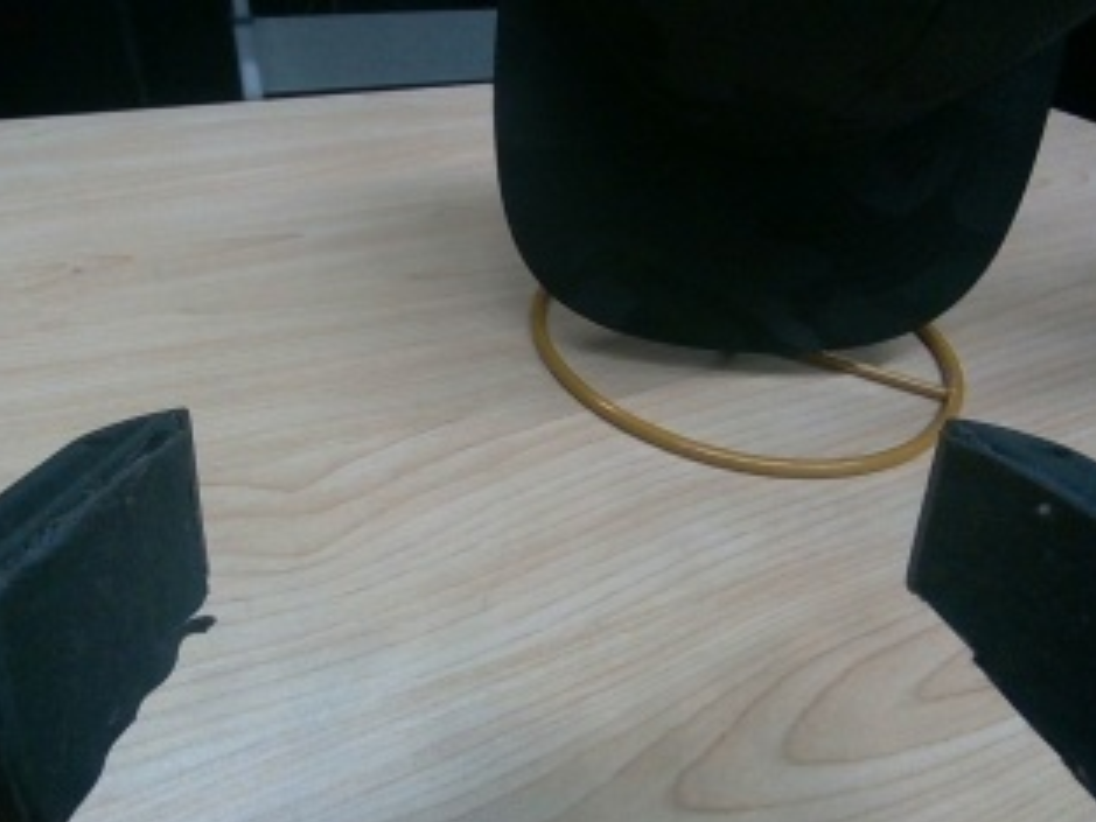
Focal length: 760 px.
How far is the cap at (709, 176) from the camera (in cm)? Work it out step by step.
Physical span ≈ 17.2 cm
Endpoints: (498, 176), (1027, 176)
Span in the image = 1027 - 498 = 529 px
Distance = focal length · physical span / span in the image = 760 · 17.2 / 529 = 24.7 cm
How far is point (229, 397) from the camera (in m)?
0.254
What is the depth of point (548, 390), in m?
0.264
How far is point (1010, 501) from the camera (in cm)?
7.6
